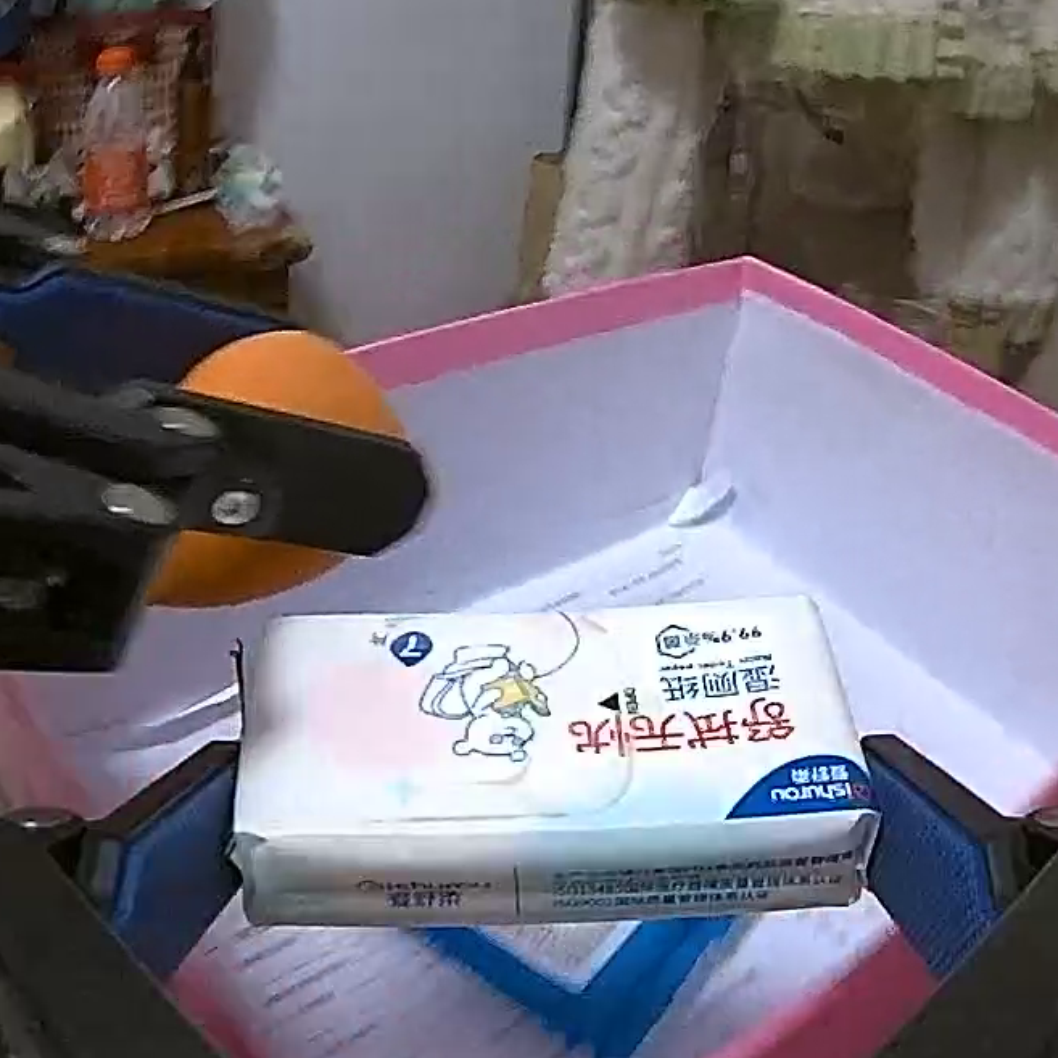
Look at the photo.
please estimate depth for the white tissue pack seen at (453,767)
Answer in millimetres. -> About 128 mm.
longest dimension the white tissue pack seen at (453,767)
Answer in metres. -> About 0.069 m.
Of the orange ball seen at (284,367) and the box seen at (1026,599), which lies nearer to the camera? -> The orange ball.
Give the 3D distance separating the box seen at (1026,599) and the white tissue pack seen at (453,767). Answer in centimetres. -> About 27.8 cm.
